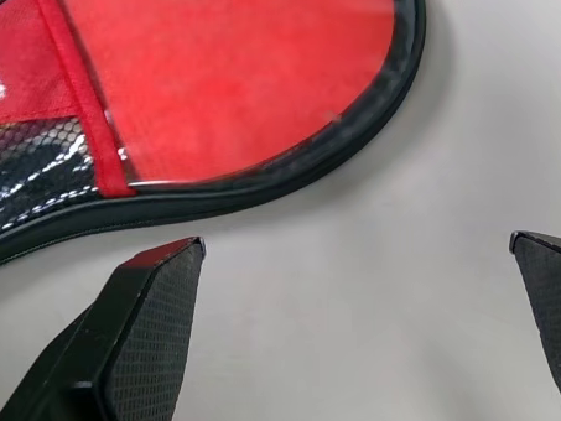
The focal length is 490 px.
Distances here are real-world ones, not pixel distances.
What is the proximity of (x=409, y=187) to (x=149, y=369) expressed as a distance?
0.15 meters

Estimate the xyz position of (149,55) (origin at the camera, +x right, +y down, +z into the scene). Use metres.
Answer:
(-0.058, -0.068, 0.217)

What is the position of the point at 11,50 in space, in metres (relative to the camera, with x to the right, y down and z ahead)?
(-0.119, -0.071, 0.220)

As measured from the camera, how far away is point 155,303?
0.08 metres

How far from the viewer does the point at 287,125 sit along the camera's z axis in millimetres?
202

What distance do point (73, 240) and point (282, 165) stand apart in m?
0.09

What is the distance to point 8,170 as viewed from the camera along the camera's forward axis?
0.21 meters

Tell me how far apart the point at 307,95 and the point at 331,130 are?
1.9 centimetres

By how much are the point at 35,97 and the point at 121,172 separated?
5.4cm

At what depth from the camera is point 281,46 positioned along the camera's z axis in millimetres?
212

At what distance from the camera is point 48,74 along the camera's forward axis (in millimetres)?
217

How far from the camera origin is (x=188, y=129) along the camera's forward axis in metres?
0.21

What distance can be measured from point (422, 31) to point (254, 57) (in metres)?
0.07

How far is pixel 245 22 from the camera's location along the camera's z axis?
0.22 meters

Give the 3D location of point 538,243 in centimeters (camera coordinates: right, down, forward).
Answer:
(5.1, 0.7, 9.4)

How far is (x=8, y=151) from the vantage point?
209mm

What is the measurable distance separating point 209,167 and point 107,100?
0.06 metres

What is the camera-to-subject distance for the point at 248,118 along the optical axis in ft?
0.67
